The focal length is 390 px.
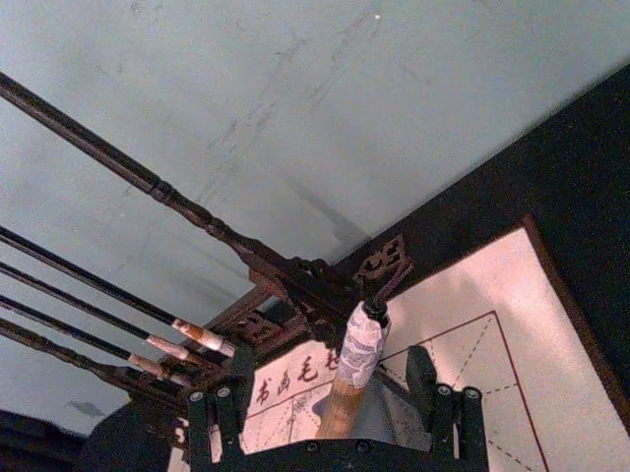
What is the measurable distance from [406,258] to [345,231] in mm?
88

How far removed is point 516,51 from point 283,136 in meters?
0.191

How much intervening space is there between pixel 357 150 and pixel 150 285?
324 mm

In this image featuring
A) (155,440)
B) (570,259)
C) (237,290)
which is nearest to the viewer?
(570,259)

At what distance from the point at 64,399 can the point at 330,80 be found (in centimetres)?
81.8

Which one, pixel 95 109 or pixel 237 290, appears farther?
pixel 237 290

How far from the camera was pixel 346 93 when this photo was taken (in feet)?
1.023

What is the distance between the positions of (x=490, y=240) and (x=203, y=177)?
0.261 meters

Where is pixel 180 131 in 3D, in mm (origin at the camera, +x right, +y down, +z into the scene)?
(-117, -93, 343)

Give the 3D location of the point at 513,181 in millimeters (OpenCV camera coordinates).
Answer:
(157, -43, 302)

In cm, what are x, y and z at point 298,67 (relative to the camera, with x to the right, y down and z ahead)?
(-1.1, -13.1, 30.0)

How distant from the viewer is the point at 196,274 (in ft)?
1.566

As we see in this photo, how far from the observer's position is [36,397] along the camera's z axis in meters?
0.767

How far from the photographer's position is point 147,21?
0.282 metres

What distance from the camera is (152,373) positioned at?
1.178 ft

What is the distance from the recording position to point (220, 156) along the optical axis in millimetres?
359

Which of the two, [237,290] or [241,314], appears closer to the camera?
[241,314]

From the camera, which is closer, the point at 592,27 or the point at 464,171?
the point at 592,27

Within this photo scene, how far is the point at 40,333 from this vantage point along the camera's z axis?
0.596 metres

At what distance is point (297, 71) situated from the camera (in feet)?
0.990

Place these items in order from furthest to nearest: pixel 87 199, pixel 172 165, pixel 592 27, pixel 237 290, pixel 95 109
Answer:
1. pixel 237 290
2. pixel 87 199
3. pixel 172 165
4. pixel 95 109
5. pixel 592 27

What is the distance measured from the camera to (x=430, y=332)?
11.06 inches

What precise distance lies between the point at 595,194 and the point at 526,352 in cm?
11.1
